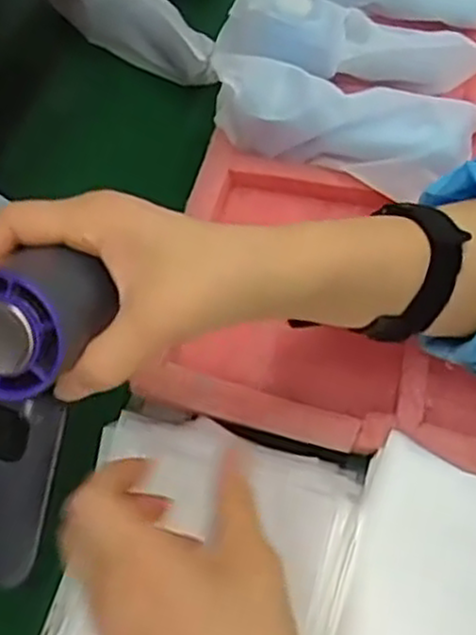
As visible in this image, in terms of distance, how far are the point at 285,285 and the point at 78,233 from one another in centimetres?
9.1

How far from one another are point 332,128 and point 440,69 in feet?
0.337

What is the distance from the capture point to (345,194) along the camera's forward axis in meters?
0.505

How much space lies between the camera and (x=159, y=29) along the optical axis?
577 millimetres

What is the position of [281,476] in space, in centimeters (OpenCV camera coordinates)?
(2.5, 8.4, 42.5)

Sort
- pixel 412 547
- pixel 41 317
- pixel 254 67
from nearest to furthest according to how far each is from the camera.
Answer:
pixel 41 317
pixel 412 547
pixel 254 67

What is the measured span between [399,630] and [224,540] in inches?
3.95

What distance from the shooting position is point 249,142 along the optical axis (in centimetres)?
51.6

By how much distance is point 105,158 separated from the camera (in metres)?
0.727

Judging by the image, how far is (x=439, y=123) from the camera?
1.576ft

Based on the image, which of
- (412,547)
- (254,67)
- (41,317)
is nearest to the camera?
(41,317)

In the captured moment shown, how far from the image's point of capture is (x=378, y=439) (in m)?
0.428

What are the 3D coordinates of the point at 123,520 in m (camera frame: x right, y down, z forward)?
(-0.047, 0.081, 0.327)

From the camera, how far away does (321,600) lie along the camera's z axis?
1.223 feet

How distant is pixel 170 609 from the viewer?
0.312 metres

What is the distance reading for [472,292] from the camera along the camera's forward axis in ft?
1.297

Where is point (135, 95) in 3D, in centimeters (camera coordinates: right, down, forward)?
(-9.5, -20.9, 67.3)

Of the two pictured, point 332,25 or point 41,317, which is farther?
point 332,25

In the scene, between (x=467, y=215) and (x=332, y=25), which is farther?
(x=332, y=25)

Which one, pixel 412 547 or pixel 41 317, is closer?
pixel 41 317

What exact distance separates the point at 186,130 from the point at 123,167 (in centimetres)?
9.2

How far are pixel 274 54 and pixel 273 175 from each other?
8.8cm

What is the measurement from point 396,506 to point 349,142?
0.775 ft
